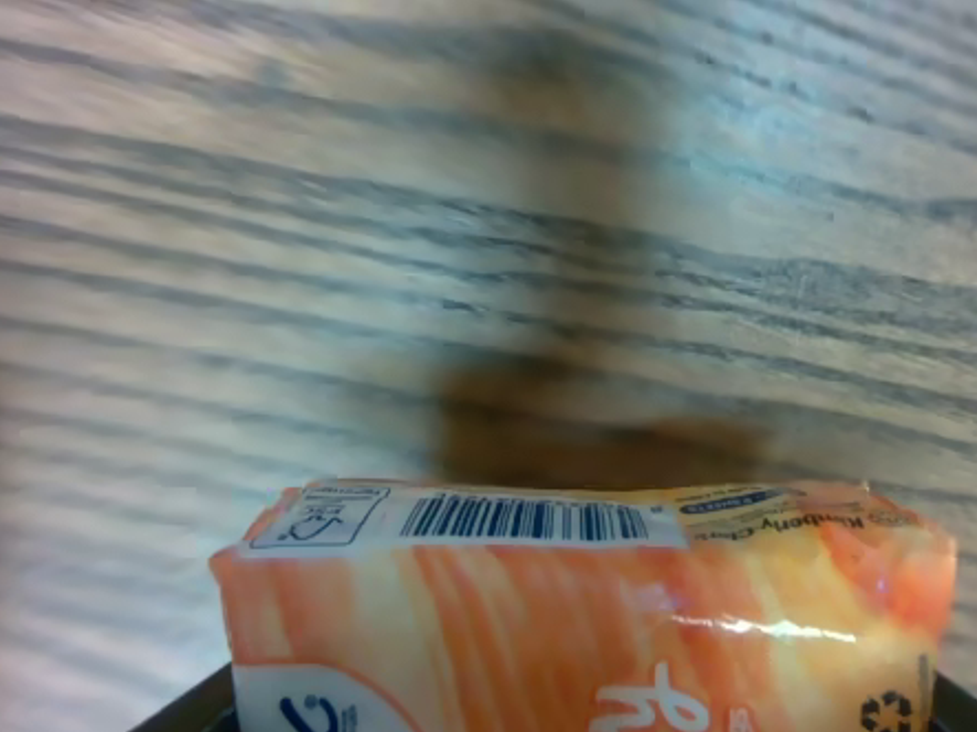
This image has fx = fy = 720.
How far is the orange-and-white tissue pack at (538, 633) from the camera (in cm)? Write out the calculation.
Physical span ≈ 7.2 cm
Endpoints: (228, 633), (942, 633)
Span in pixels = 942 - 228 = 714 px
Distance = focal length · physical span / span in pixels = 720 · 7.2 / 714 = 7.3 cm
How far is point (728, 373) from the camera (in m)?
0.117
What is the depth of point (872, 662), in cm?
7.1
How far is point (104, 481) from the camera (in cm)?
12.2
